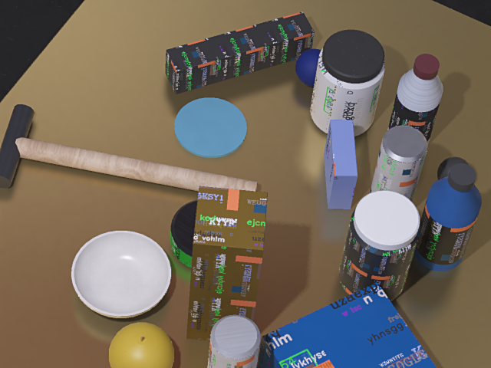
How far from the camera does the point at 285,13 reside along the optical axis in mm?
2050

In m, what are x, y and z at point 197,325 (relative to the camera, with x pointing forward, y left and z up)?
(1.738, 0.054, -0.160)

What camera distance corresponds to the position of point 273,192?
6.191 feet

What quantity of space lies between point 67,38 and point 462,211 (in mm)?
588

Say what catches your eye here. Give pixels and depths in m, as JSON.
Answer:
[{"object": "box", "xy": [238, 52], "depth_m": 1.945}]

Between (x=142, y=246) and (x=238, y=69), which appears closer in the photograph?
(x=142, y=246)

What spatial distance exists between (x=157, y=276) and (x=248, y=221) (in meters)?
0.223

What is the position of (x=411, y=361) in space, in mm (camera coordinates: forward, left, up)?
(1692, -183, -196)

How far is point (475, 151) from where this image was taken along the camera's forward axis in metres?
1.943

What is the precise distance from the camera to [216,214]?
161.5cm

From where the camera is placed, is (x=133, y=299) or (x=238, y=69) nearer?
(x=133, y=299)

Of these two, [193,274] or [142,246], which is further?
[142,246]

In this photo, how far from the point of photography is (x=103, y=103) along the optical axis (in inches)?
76.63

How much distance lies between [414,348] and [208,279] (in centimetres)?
24.6

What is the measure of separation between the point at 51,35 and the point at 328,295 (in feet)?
4.575

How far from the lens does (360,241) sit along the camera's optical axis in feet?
5.626

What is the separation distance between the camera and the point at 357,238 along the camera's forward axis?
1718 millimetres

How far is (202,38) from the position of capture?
2017 mm
